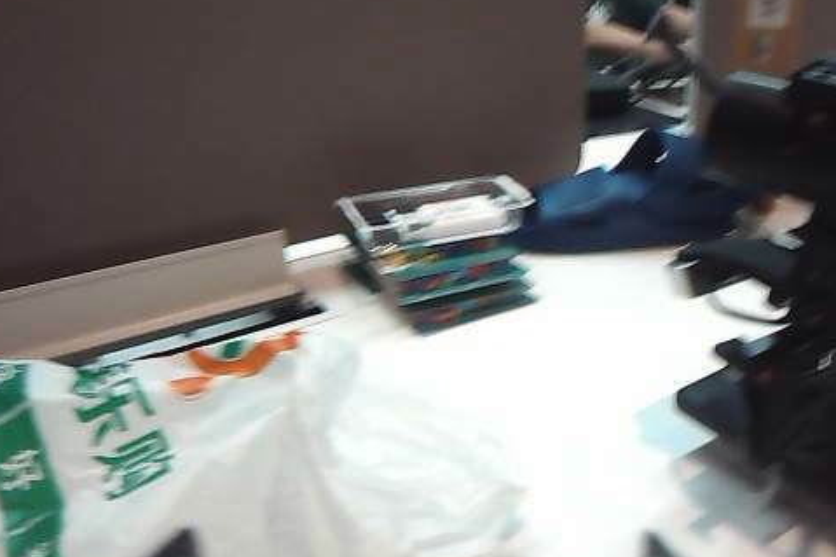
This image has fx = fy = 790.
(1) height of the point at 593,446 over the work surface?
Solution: approximately 0.000 m
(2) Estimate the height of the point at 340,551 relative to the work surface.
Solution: approximately 0.148 m
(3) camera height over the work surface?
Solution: approximately 0.335 m
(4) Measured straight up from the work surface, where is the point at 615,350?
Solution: approximately 0.000 m
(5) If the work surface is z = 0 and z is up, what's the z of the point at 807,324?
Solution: approximately 0.125 m
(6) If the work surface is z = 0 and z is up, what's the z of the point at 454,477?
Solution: approximately 0.044 m
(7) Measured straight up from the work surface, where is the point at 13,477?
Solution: approximately 0.145 m
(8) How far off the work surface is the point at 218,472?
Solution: approximately 0.156 m
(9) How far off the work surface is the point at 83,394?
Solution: approximately 0.164 m
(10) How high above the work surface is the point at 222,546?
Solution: approximately 0.135 m
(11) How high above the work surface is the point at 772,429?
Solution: approximately 0.068 m
